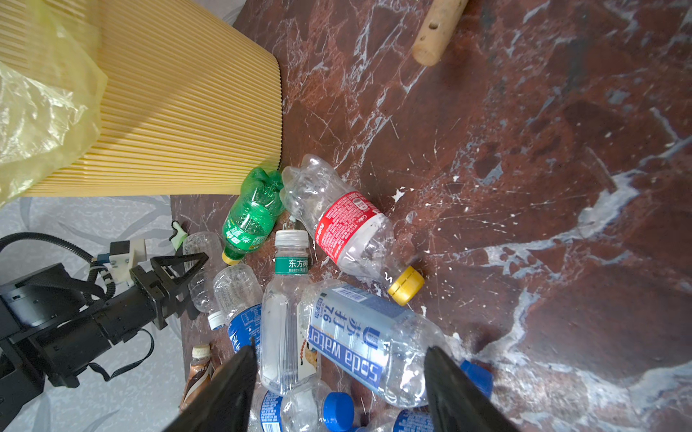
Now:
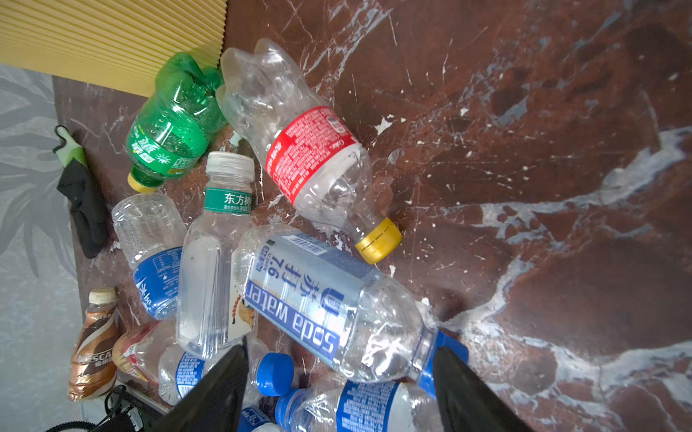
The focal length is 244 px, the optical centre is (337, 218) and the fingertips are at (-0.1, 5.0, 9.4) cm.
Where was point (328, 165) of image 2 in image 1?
[357, 234]
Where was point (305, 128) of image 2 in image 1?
[338, 211]
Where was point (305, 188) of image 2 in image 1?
[343, 252]
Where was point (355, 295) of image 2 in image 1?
[388, 331]
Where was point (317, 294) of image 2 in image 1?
[360, 333]
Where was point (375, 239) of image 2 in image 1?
[400, 285]
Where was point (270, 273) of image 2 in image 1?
[324, 319]
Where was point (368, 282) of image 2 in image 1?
[400, 320]
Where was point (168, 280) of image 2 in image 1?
[252, 332]
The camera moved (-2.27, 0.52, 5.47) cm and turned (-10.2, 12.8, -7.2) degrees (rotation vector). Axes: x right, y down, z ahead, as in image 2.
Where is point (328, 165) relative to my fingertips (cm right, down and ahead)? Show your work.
In image 1: (357, 234)
Lens distortion: small
Without the rotation = (357, 234) rotated by (10.2, -12.8, 7.2) degrees = (303, 189)
Shift in x = 303 - 328 = -25 px
Pixels from centre = 303 - 337 = -34 px
Depth = (focal length * move right - pixels from centre * move ahead) / shift = (244 * (-2.27) - (-34) * 5.47) / (-25) = (-553.88 - (-185.98)) / (-25) = -367.9 / (-25) = 14.7 cm
Right of the camera: about -0.5 cm
Down from the camera: about -3.0 cm
Offset = (right, down, depth) - fingertips = (-0.5, -3.0, 14.7) - (-0.1, 5.0, 9.4) = (-0.4, -8.0, 5.3) cm
Would closing now pinch that exact spot? no
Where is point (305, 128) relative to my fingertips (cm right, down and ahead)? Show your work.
In image 1: (338, 211)
Lens distortion: small, but non-square pixels can throw off triangulation
Estimated depth: about 14.4 cm
Right of the camera: about -1.9 cm
Down from the camera: about -4.9 cm
Offset = (right, down, depth) - fingertips = (-1.9, -4.9, 14.4) - (-0.1, 5.0, 9.4) = (-1.8, -9.9, 5.0) cm
Would closing now pinch that exact spot? no
